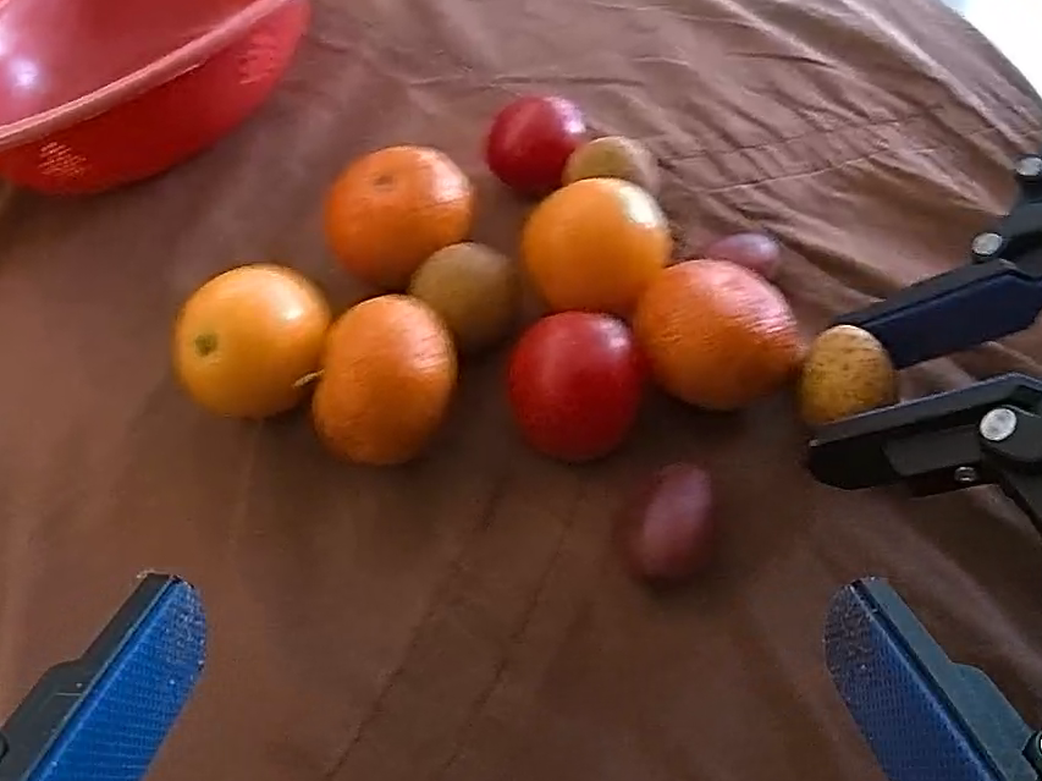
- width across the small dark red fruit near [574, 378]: 3.0 cm.
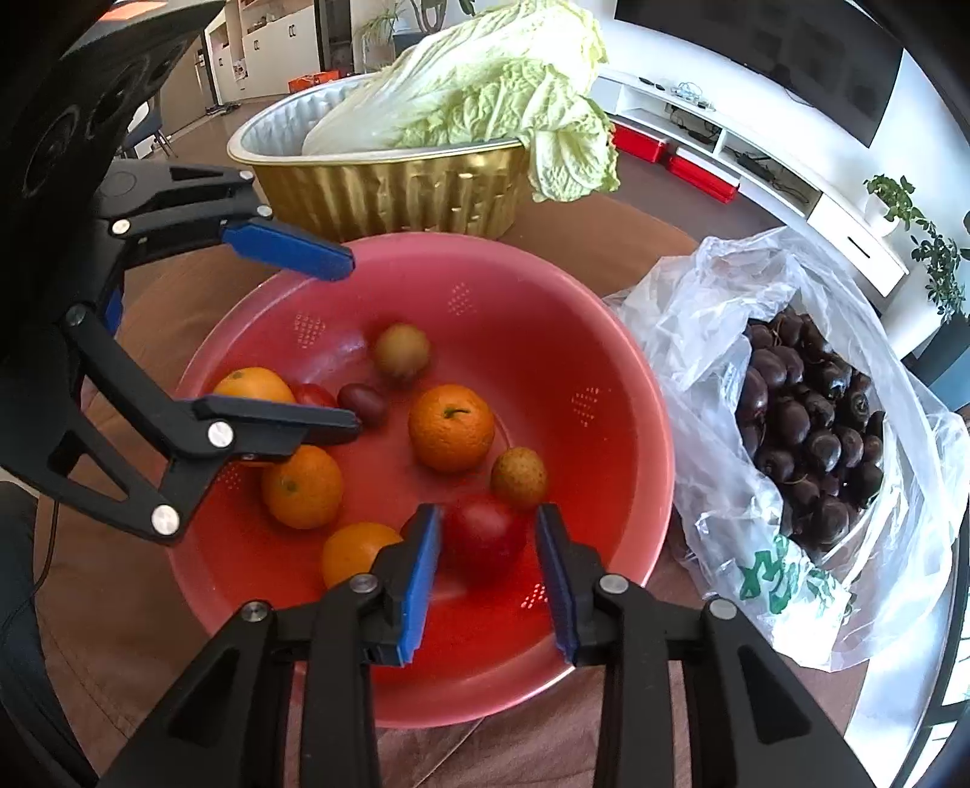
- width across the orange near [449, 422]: 3.6 cm.
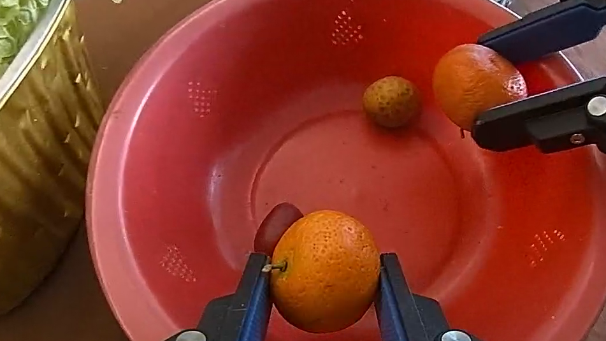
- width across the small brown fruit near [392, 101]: 2.8 cm.
